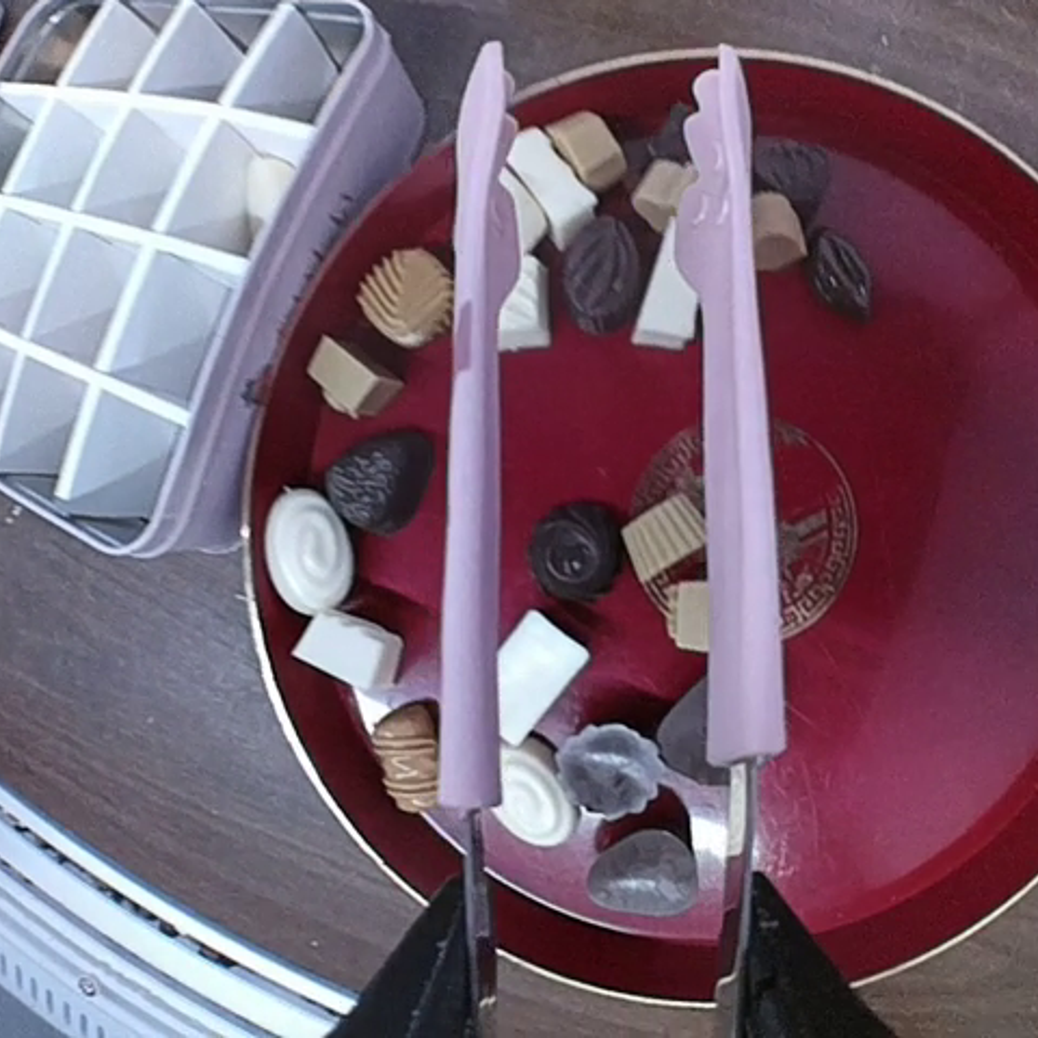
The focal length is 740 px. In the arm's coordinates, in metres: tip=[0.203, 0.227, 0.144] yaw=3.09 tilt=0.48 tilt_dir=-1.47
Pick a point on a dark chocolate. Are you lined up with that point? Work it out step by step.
Dark chocolate: at (576, 541)
Where the gripper would land: (637, 729)
Gap right in the image ≈ -0.016 m
Gap up in the image ≈ 0.053 m
Image right, in the arm's axes = (cos(yaw), sin(yaw)) = (cos(3.09), sin(3.09)) = (-0.999, 0.052)
Image up, in the arm's axes = (-sin(yaw), cos(yaw)) = (-0.052, -0.999)
Move = gap right · image right + gap up · image up = -0.016 · (-0.999, 0.052) + 0.053 · (-0.052, -0.999) = (0.013, -0.054) m
Target = tip + move = (0.203, 0.227) + (0.013, -0.054) = (0.216, 0.173) m
Distance to move = √(0.013² + (-0.054)²) = 0.056 m
Lined up (within 0.02 m)? 0.056 ≥ 0.02, so no
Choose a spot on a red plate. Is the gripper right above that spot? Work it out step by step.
Red plate: at (985, 498)
Where the gripper would land: (637, 729)
Gap right in the image ≈ 0.114 m
Gap up in the image ≈ 0.064 m
Image right, in the arm's axes = (cos(yaw), sin(yaw)) = (cos(3.09), sin(3.09)) = (-0.999, 0.052)
Image up, in the arm's axes = (-sin(yaw), cos(yaw)) = (-0.052, -0.999)
Move = gap right · image right + gap up · image up = 0.114 · (-0.999, 0.052) + 0.064 · (-0.052, -0.999) = (-0.117, -0.058) m
Target = tip + move = (0.203, 0.227) + (-0.117, -0.058) = (0.086, 0.169) m
Distance to move = √((-0.117)² + (-0.058)²) = 0.131 m
Lined up (within 0.02 m)? 0.131 ≥ 0.02, so no
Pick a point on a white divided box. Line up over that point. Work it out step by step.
White divided box: at (72, 286)
Where the gripper would land: (637, 729)
Gap right in the image ≈ -0.186 m
Gap up in the image ≈ 0.143 m
Image right, in the arm's axes = (cos(yaw), sin(yaw)) = (cos(3.09), sin(3.09)) = (-0.999, 0.052)
Image up, in the arm's axes = (-sin(yaw), cos(yaw)) = (-0.052, -0.999)
Move = gap right · image right + gap up · image up = -0.186 · (-0.999, 0.052) + 0.143 · (-0.052, -0.999) = (0.178, -0.153) m
Target = tip + move = (0.203, 0.227) + (0.178, -0.153) = (0.381, 0.074) m
Distance to move = √(0.178² + (-0.153)²) = 0.235 m
Already lined up (within 0.02 m)? 0.235 ≥ 0.02, so no
